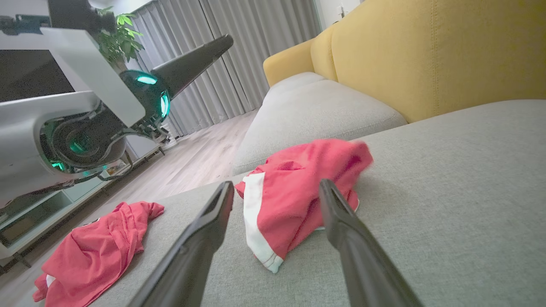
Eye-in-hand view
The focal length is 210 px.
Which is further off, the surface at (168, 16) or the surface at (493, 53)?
the surface at (168, 16)
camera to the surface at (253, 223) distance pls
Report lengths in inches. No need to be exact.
approx. 9in
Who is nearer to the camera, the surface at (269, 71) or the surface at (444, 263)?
the surface at (444, 263)
